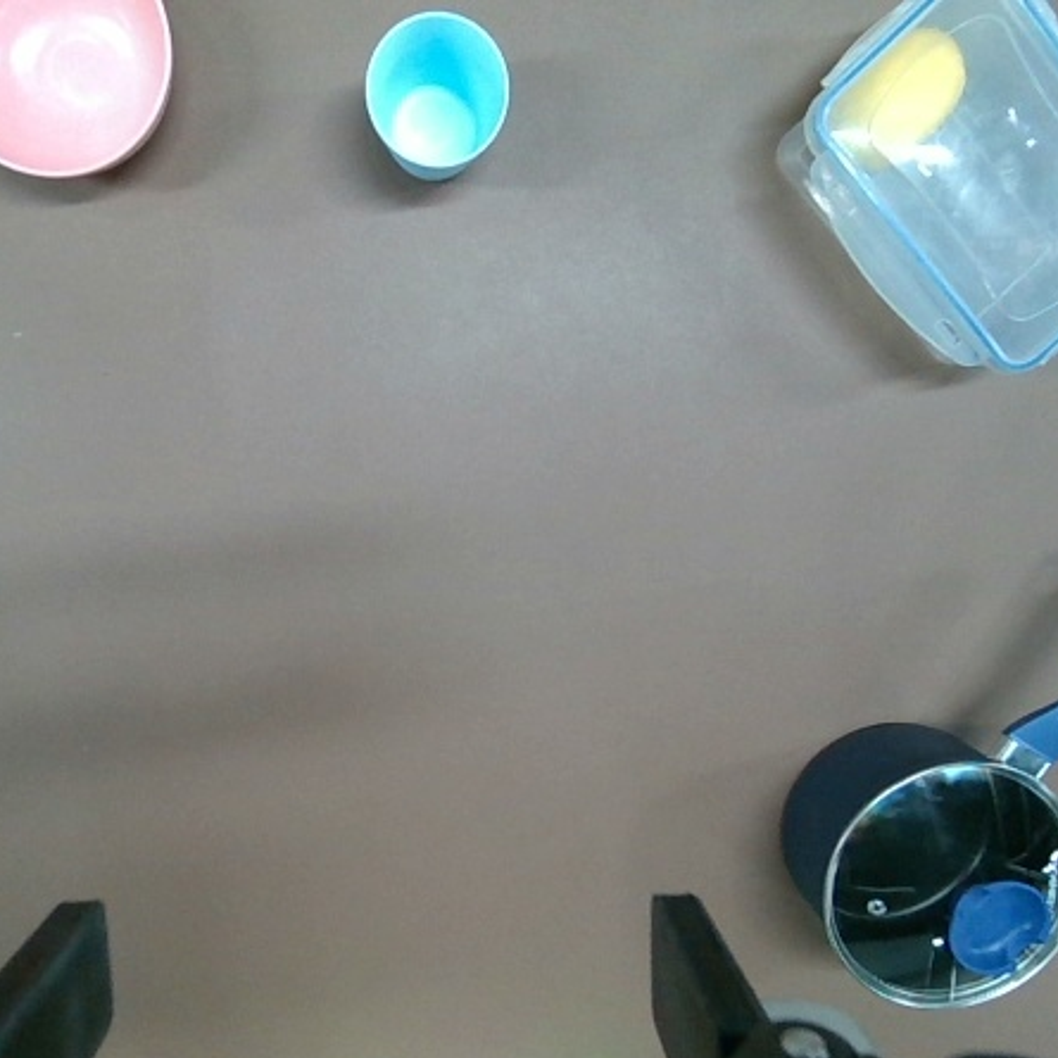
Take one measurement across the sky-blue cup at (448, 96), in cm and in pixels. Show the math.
Actual size ~ 7.9 cm
Endpoints: (367, 96), (507, 96)
Size in pixels = 507 - 367 = 140 px
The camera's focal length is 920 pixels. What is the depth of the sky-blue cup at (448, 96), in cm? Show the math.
Distance = focal length * actual size / size in pixels = 920 * 7.9 / 140 = 51.9 cm
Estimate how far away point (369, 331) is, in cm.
58.5
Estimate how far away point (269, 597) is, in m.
0.61
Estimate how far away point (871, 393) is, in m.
0.60
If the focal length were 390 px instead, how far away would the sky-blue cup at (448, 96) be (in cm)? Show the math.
Distance = focal length * actual size / size in pixels = 390 * 7.9 / 140 = 22.0 cm
